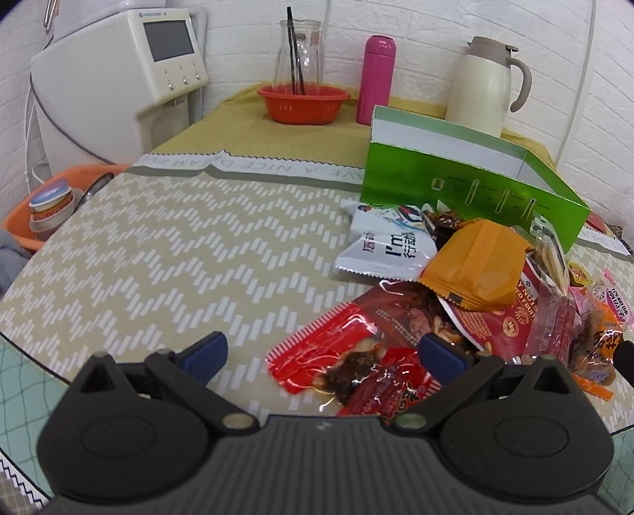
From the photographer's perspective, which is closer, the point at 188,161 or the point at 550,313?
the point at 550,313

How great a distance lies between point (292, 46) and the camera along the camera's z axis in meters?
0.44

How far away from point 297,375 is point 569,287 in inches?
10.20

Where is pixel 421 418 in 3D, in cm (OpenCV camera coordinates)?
(2.2, 3.7, 6.0)

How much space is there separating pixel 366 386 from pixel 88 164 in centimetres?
75.7

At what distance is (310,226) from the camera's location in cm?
26.7

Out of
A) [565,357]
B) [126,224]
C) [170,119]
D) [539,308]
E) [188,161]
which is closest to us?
[565,357]

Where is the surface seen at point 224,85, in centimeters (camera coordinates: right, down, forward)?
(-25.7, -44.5, 61.2)

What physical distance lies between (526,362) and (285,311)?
0.17m

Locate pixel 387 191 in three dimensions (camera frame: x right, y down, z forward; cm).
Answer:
(6.2, -7.2, 29.0)

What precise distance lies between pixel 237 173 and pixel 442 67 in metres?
0.54

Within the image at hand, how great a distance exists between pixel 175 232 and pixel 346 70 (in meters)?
0.56

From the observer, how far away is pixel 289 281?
0.703 feet

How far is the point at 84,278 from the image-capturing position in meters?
0.19

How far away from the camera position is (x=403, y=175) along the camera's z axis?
27.4 centimetres

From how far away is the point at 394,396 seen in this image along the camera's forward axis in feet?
0.47

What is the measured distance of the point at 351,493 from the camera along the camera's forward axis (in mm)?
39

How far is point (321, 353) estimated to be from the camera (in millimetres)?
161

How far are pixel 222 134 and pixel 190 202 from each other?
0.23 meters

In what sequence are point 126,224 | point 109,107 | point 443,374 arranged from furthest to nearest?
point 109,107
point 126,224
point 443,374

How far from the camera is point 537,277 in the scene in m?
0.20

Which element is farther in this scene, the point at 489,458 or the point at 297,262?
the point at 297,262

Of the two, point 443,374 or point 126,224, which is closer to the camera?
point 443,374
